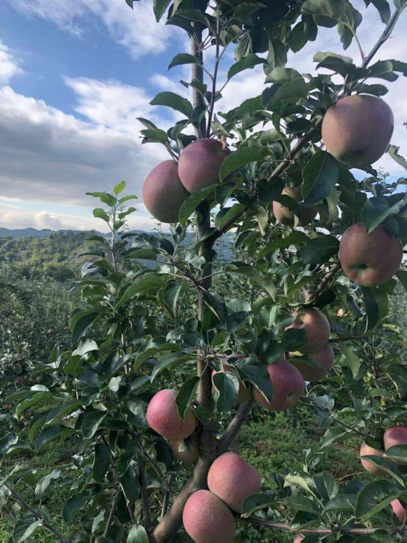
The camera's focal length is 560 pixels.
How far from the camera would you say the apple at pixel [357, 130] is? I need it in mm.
Looks like 609 millimetres.
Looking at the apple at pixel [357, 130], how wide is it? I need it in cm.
roughly 7.8 centimetres
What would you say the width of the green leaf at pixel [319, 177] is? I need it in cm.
It's about 3.9 centimetres across.
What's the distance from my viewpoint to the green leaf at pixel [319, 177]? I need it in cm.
It's 61.6 centimetres away.
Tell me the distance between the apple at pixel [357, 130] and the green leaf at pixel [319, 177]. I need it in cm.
Straight line: 6.6 centimetres.
